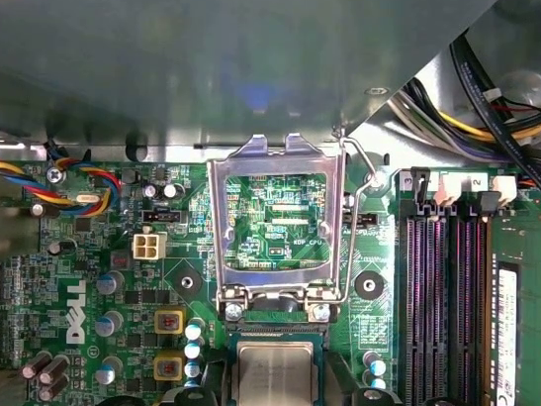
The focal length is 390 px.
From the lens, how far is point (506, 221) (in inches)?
5.74

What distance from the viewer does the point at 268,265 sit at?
0.162 m

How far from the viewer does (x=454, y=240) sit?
0.526ft

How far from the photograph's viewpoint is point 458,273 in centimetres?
15.9

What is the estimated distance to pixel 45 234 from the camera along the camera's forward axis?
0.522ft

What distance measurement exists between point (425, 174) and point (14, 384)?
18.2 cm

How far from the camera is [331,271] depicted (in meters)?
0.155

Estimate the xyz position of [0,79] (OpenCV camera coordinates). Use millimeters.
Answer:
(-63, -29, 88)

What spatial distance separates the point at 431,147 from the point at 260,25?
132mm

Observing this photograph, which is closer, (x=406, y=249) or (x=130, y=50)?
(x=130, y=50)

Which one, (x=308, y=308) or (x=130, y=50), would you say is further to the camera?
(x=308, y=308)

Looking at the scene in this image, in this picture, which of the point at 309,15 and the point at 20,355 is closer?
the point at 309,15

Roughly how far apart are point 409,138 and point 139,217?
0.397ft

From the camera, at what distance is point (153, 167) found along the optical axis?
0.161 meters

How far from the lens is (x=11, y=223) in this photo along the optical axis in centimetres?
14.1

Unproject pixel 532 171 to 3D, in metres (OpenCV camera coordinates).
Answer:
(0.099, -0.012, 0.152)

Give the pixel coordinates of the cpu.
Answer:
(274, 383)

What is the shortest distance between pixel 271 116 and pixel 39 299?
4.86 inches

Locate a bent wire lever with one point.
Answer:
[353, 220]
